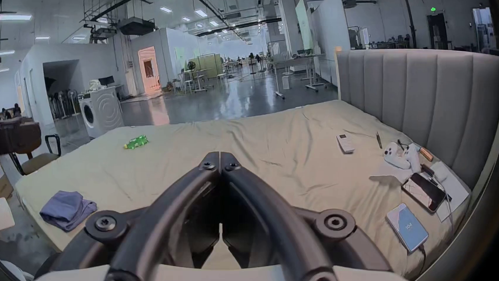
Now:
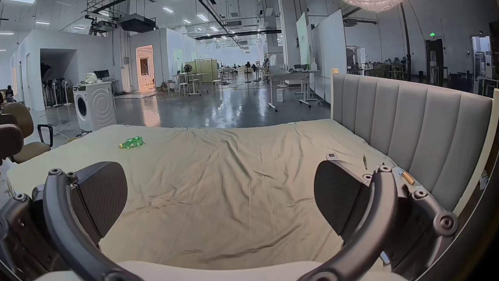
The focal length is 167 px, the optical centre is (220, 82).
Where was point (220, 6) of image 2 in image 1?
[217, 0]
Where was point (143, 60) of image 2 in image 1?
[146, 63]
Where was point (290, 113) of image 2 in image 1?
[298, 99]
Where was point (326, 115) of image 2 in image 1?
[334, 97]
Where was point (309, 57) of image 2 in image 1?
[312, 41]
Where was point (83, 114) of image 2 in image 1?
[91, 121]
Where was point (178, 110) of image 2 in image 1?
[186, 107]
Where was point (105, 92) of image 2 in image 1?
[110, 97]
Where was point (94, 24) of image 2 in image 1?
[93, 32]
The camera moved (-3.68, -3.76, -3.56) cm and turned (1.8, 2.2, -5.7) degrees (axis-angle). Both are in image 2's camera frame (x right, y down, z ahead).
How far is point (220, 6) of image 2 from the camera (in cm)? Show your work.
In image 1: (217, 0)
Lens distortion: too large to triangulate
Depth: about 778.4 cm
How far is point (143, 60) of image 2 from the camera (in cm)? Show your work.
In image 1: (146, 63)
Lens distortion: too large to triangulate
Depth: about 749.5 cm
